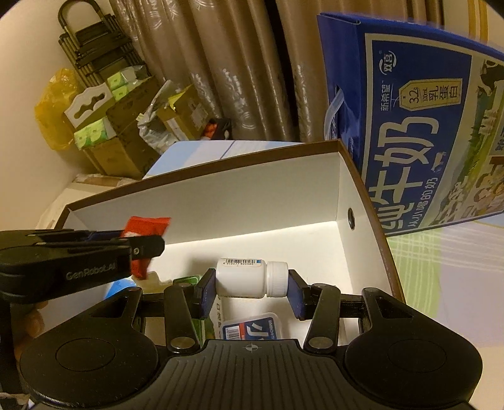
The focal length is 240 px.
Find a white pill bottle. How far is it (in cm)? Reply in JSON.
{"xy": [238, 278], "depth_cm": 13.1}
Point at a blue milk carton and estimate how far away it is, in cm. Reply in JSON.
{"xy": [419, 121], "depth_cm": 12.7}
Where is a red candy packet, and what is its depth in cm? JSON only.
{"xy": [137, 226], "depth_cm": 19.6}
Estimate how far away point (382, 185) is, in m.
0.181
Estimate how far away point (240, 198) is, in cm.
24.2
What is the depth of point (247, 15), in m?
0.848
